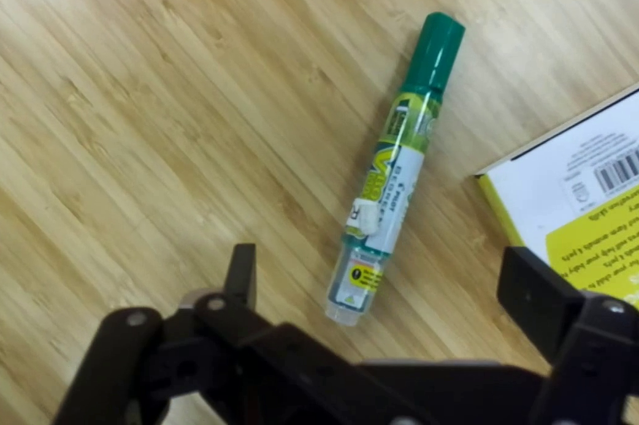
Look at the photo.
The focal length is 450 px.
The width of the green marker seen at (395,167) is 1.9 cm.
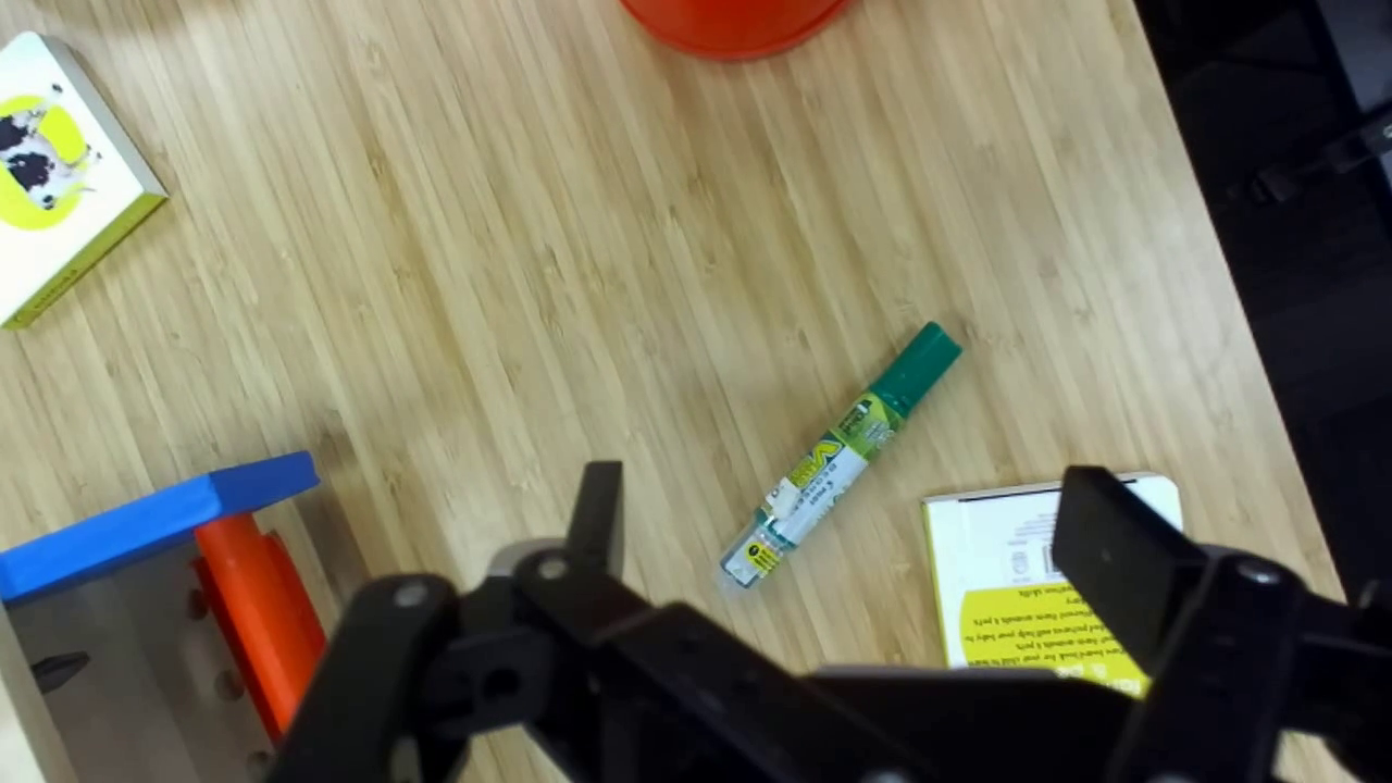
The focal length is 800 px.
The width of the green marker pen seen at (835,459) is 2.0 cm.
